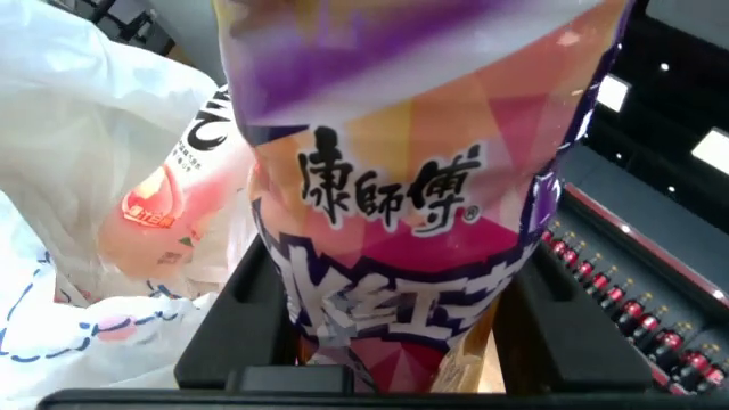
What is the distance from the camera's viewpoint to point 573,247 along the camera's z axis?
190.1 cm

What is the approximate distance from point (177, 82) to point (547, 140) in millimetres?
328

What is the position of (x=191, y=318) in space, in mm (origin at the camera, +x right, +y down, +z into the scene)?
(-84, 56, 180)

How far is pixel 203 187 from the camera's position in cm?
27.5

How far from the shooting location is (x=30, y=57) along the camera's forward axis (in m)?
0.238

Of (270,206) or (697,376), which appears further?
(697,376)

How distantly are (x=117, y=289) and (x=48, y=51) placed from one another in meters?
0.168

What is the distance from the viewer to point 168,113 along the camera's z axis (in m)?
0.307

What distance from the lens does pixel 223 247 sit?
327mm

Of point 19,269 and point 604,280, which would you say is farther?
point 604,280

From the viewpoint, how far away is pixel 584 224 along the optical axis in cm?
200.6

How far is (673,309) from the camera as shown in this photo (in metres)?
1.698

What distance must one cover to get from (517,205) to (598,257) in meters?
2.156

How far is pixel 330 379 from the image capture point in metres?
0.061

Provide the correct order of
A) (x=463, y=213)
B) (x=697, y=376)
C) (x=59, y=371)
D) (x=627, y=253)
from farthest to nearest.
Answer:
(x=627, y=253)
(x=697, y=376)
(x=59, y=371)
(x=463, y=213)

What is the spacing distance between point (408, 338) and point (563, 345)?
0.029 meters

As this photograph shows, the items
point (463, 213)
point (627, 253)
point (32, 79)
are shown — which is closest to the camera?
point (463, 213)

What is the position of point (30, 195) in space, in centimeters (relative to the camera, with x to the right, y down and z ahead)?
(-23.2, -0.6, 25.5)

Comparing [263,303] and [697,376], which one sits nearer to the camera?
[263,303]

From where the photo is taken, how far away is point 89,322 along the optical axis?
145 mm

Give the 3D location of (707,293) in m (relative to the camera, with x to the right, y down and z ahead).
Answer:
(1.617, 0.421, 1.724)

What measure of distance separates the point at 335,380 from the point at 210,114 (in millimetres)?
247

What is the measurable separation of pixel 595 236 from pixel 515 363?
2216mm
